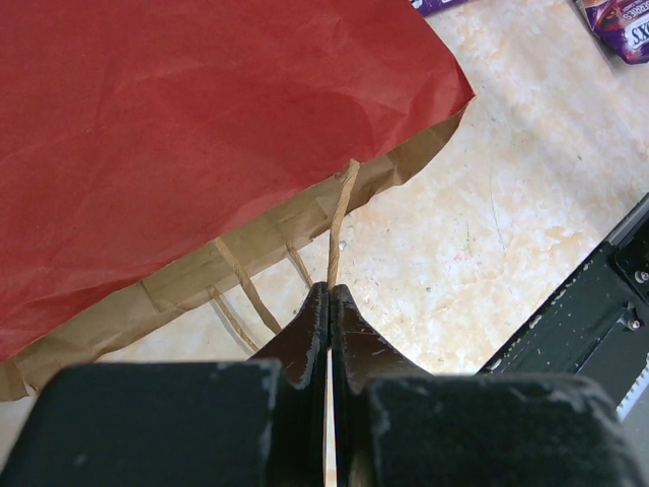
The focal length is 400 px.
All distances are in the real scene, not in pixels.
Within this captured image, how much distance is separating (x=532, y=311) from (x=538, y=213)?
0.349 ft

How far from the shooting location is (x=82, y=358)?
26.8 centimetres

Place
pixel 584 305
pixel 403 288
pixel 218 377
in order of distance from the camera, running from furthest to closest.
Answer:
pixel 584 305 > pixel 403 288 > pixel 218 377

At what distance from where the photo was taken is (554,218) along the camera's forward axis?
42.2cm

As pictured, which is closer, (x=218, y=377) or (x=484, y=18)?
(x=218, y=377)

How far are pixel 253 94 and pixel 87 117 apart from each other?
0.253ft

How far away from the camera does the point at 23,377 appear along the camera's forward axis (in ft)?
0.837

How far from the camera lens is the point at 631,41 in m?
0.495

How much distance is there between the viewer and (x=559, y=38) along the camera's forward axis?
496 mm

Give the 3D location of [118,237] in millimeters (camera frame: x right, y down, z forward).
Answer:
(-89, -3, 166)

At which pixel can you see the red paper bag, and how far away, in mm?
(183, 132), 181 mm

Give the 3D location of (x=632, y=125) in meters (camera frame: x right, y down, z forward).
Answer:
(0.384, -0.151, 0.496)

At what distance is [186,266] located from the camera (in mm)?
297

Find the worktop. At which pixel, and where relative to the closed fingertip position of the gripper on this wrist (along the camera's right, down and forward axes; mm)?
(507, 204), offset (183, -60, 260)

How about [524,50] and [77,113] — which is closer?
[77,113]

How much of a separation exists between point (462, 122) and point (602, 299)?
9.32 inches

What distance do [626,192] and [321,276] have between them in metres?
0.391

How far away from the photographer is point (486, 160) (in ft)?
1.360

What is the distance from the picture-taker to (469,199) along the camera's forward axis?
0.396 m
